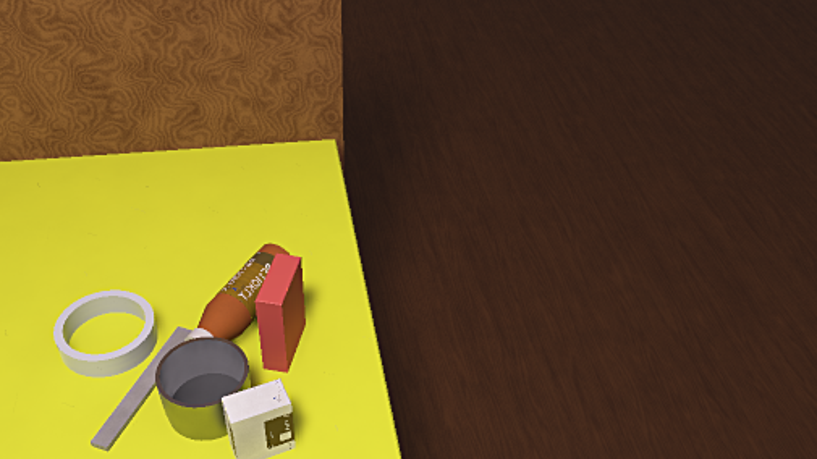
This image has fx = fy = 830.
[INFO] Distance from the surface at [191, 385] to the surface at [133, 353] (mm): 64
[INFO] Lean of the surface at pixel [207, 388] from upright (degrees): 90
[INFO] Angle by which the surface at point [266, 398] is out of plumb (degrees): 90
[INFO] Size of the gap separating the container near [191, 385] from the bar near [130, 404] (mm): 19
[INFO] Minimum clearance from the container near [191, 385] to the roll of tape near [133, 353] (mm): 49
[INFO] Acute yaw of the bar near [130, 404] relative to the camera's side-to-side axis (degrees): 71
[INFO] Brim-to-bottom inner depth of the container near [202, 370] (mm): 46
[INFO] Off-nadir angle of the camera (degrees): 49
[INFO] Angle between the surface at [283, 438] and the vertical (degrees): 0
